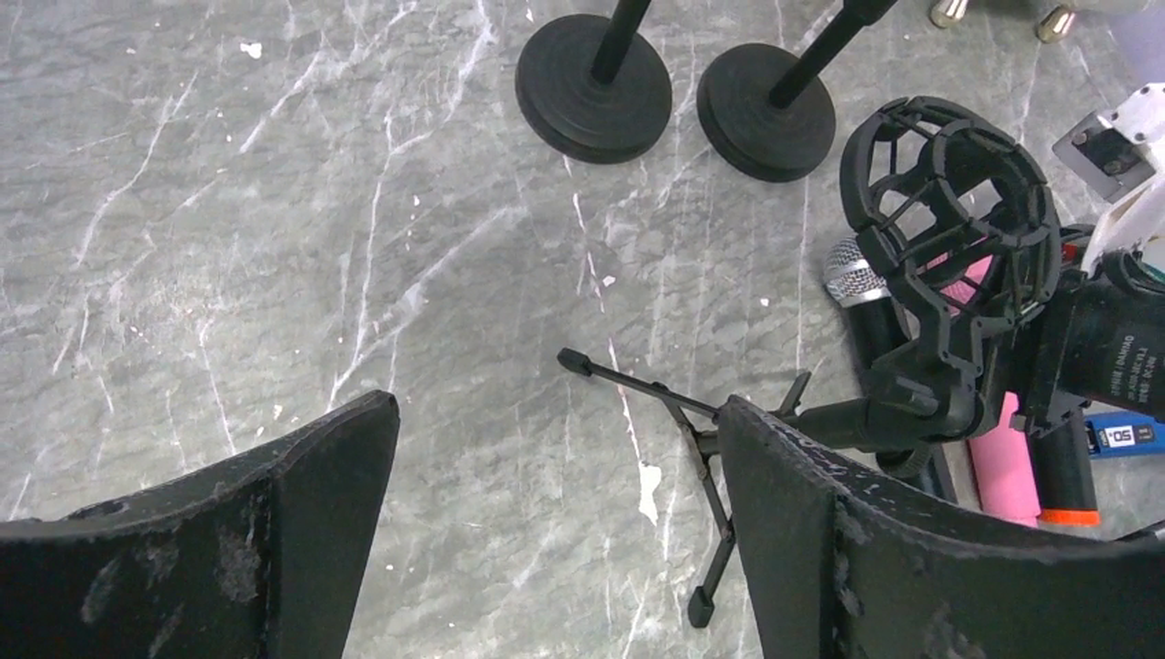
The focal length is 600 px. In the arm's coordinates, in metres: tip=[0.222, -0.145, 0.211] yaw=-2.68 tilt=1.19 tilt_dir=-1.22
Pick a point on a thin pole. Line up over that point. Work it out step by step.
Thin pole: at (620, 41)
Spot straight below the gripper: (470, 461)
Offset right in the image ≈ 0.066 m
Offset up in the image ≈ 0.247 m
Image right, in the arm's axes = (cos(yaw), sin(yaw)) = (cos(-2.68), sin(-2.68)) = (-0.895, -0.445)
Image up, in the arm's axes = (-sin(yaw), cos(yaw)) = (0.445, -0.895)
Move = offset right × image right + offset up × image up = 0.066 × (-0.895, -0.445) + 0.247 × (0.445, -0.895) = (0.051, -0.250) m
Goal = tip + move = (0.222, -0.145) + (0.051, -0.250) = (0.273, -0.395) m
Length of the move = √(0.051² + (-0.250)²) = 0.255 m
Lined up already (within 0.02 m)? 0.255 ≥ 0.02, so no
